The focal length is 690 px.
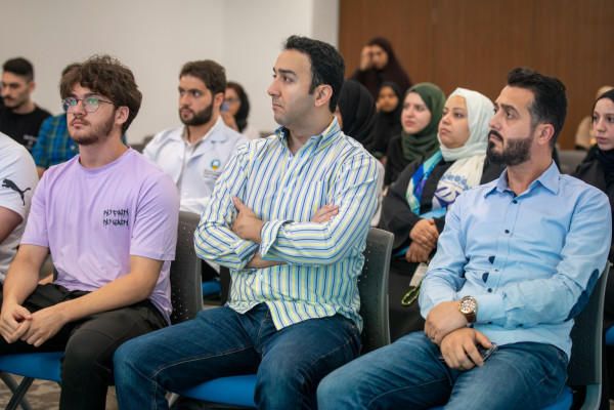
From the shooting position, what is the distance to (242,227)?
84.7 inches

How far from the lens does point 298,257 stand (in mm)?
2029

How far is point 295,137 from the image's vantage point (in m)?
2.33

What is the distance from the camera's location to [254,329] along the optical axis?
210 cm

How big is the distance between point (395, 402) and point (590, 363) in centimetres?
59

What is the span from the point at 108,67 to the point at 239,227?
79cm

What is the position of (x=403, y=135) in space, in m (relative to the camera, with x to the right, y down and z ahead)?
(0.56, -0.40, 4.00)

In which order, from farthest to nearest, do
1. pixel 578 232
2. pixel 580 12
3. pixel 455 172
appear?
pixel 580 12 → pixel 455 172 → pixel 578 232

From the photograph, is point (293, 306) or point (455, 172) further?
point (455, 172)

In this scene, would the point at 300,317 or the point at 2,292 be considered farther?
the point at 2,292

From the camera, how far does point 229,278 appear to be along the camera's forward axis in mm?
2588

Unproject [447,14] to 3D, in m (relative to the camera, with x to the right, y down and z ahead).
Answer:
(1.49, -2.01, 7.34)

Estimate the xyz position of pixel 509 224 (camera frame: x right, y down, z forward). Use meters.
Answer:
(0.59, 0.06, 2.03)

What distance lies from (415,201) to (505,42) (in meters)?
4.73

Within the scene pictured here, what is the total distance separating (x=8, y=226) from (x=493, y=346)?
1.76 m

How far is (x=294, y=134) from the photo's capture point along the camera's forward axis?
2330 millimetres

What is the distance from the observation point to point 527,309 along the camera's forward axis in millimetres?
1850

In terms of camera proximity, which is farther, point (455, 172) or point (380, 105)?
point (380, 105)

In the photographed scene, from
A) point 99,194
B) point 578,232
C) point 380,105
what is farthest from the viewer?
point 380,105

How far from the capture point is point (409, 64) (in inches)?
298

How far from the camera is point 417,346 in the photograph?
1932 millimetres

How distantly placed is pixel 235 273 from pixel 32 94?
18.2 ft

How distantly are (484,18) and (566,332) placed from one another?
585 cm
